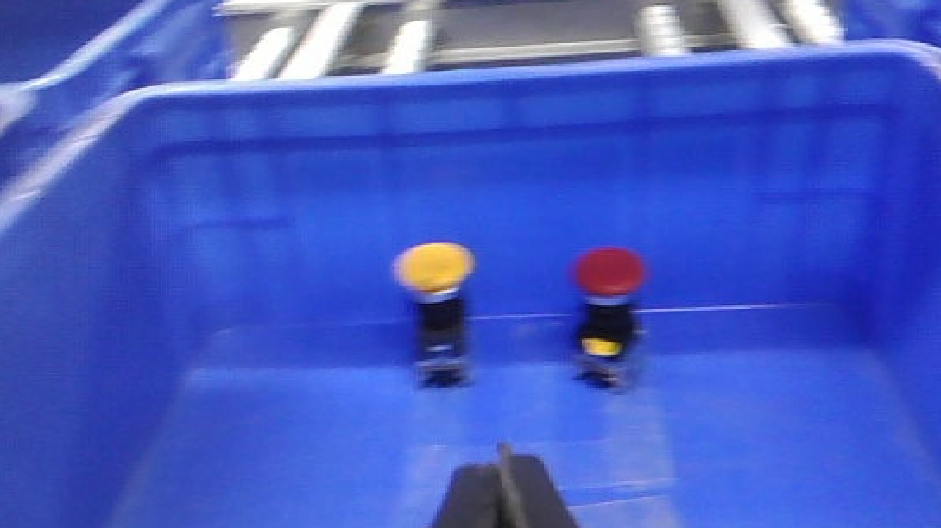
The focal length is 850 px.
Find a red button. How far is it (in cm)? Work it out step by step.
Position in the image: (610, 270)
Edges: (575, 271), (644, 271)
Size in the image = 644 − 575 = 69 px
Actual size ≈ 3.5 cm
Depth = focal length × actual size ÷ size in the image = 850 × 3.5 ÷ 69 = 43.1 cm
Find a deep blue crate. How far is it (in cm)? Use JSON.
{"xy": [195, 454], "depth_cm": 46.1}
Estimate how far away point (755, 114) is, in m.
0.45
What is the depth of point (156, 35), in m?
0.62
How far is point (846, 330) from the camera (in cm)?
49.7
